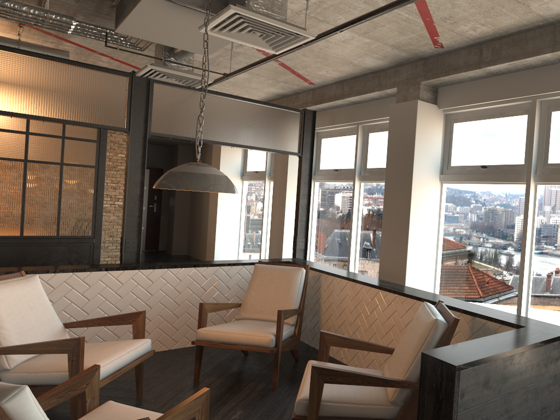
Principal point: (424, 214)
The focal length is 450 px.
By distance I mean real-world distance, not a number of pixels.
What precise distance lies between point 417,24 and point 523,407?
10.1ft

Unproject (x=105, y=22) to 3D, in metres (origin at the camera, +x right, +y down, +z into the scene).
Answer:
(-3.04, -1.83, 4.33)

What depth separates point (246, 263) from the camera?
4895 millimetres

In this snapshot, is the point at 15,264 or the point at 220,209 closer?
the point at 15,264

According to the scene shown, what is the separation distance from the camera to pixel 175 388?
11.7ft

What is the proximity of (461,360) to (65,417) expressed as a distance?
276 cm

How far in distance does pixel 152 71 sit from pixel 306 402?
3812 millimetres

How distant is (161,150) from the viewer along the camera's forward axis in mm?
11468

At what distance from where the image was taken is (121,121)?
184 inches

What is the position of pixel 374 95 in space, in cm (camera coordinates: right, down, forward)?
(-62, -146, 558)

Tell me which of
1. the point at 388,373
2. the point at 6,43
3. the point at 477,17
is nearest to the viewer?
the point at 388,373

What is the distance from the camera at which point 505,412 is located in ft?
7.89

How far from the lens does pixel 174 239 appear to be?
35.7 feet

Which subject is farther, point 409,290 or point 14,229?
point 14,229

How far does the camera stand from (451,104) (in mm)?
4870

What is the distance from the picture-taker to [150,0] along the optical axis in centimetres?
316

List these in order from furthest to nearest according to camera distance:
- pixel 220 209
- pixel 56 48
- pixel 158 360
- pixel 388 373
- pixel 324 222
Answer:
pixel 220 209 > pixel 324 222 > pixel 56 48 > pixel 158 360 > pixel 388 373

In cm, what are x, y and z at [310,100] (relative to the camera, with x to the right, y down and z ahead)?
(-163, -162, 650)

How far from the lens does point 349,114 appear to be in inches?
246

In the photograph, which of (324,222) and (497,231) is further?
(324,222)

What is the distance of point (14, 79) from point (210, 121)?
1.70 m

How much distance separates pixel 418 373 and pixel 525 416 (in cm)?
65

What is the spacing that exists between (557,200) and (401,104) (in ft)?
6.61
